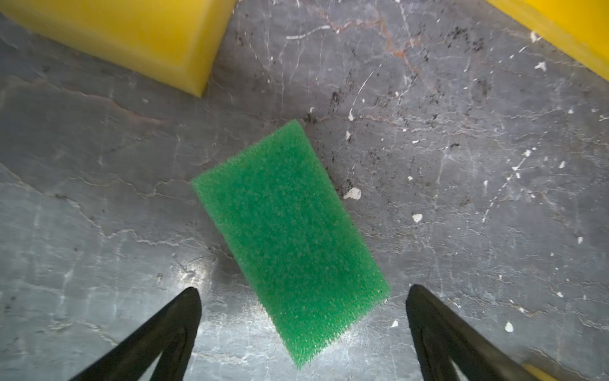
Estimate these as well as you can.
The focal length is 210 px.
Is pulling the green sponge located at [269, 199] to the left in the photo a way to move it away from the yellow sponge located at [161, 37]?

no

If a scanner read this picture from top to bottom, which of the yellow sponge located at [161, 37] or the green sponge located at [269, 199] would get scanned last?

the green sponge

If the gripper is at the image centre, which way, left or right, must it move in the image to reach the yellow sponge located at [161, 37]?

left

